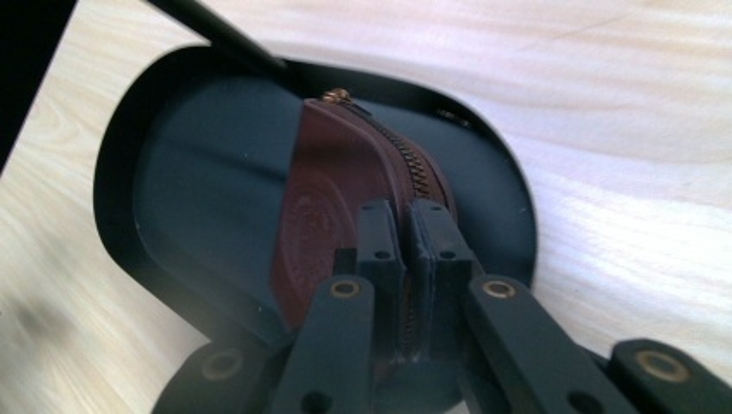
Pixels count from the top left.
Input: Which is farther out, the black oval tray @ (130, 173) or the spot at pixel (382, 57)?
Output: the black oval tray @ (130, 173)
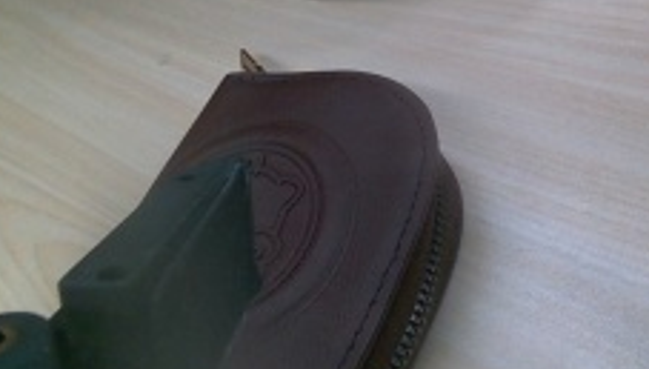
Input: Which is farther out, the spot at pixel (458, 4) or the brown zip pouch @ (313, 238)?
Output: the spot at pixel (458, 4)
